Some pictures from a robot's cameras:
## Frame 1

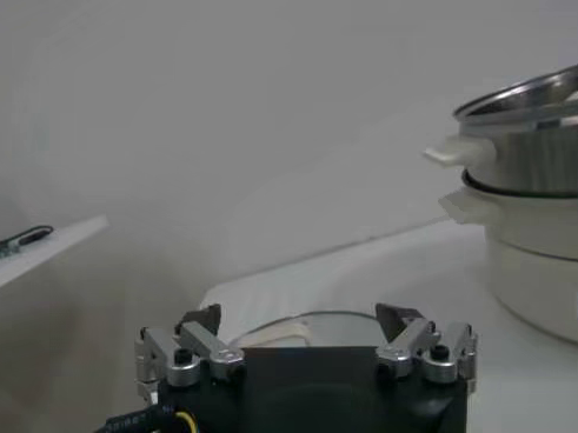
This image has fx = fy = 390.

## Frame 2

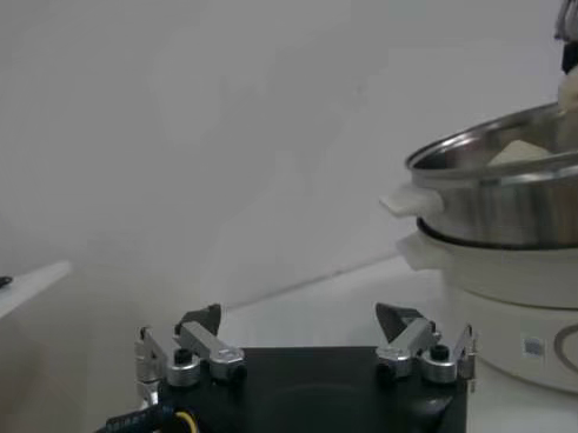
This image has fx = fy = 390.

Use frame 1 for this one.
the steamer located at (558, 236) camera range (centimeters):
32
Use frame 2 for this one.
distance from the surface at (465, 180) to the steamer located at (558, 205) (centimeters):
7
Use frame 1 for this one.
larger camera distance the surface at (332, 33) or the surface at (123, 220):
surface at (123, 220)
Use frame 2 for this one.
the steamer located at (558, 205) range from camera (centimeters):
29
